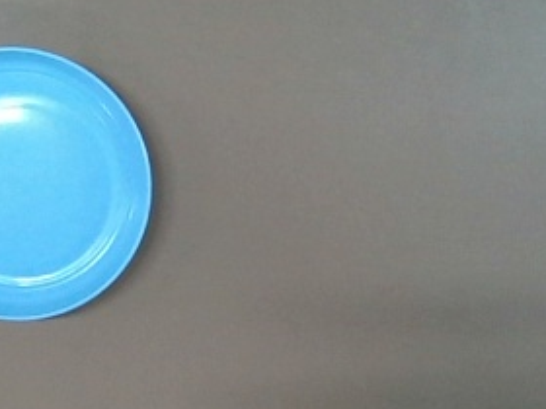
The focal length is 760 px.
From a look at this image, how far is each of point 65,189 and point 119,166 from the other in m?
0.04

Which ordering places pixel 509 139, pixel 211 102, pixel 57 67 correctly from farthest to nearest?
pixel 509 139, pixel 211 102, pixel 57 67

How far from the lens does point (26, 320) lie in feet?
1.78

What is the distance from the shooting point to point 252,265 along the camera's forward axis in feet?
1.93

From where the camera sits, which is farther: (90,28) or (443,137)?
(443,137)

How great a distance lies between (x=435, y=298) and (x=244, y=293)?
0.494 ft

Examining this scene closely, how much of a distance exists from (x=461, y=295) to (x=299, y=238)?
5.38 inches

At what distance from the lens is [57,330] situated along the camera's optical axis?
0.57m

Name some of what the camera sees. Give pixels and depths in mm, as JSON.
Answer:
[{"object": "blue plate", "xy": [16, 182], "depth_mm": 544}]

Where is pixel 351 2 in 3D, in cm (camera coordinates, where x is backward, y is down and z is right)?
(-58.0, -14.7, 5.5)

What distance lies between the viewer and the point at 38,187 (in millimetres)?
547

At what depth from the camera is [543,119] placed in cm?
61.4

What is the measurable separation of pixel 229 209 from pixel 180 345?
114 millimetres

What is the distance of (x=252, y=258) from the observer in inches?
23.10

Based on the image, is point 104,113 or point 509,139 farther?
point 509,139

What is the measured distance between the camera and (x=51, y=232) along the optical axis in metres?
0.55

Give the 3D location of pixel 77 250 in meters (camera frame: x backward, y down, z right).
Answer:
(-0.554, 0.034, -0.148)

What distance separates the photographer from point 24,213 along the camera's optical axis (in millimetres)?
547
